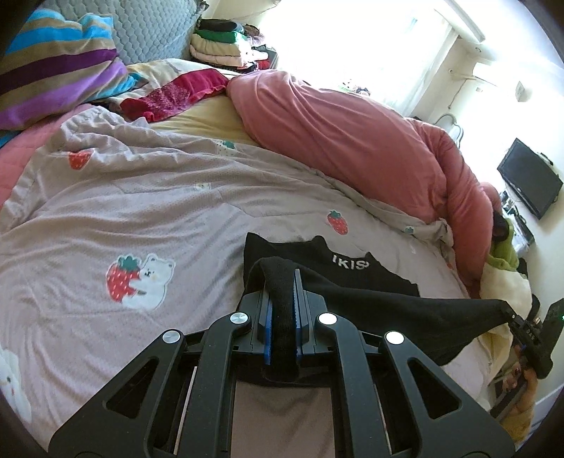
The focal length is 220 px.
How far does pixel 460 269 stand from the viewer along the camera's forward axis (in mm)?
580

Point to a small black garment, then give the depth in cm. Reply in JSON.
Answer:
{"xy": [356, 278], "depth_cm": 38.1}

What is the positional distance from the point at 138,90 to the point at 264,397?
32.00 inches

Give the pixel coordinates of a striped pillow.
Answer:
(56, 70)

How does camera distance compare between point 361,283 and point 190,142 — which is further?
point 190,142

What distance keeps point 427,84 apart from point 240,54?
8.247ft

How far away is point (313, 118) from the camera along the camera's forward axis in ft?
1.688

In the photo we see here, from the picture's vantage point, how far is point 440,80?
1.924 m

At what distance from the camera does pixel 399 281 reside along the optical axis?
41.7 cm

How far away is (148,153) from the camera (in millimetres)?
340

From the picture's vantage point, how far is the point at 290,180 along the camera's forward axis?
48.5 cm

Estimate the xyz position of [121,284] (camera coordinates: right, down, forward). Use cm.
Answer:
(-20.3, 7.5, 21.2)

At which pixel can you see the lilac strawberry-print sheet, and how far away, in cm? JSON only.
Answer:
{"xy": [141, 211], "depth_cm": 28.0}

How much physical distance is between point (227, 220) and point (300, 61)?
2.649 m

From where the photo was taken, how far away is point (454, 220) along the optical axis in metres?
0.574

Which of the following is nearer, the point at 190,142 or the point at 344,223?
the point at 190,142

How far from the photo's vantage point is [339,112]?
51.1 centimetres

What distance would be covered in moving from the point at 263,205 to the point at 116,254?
0.281 meters

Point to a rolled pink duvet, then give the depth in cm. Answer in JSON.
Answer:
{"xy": [353, 141], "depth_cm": 50.6}

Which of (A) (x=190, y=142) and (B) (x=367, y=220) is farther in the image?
(B) (x=367, y=220)

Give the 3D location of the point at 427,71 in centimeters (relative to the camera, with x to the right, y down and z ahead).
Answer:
(200.3, -211.0, 190.2)
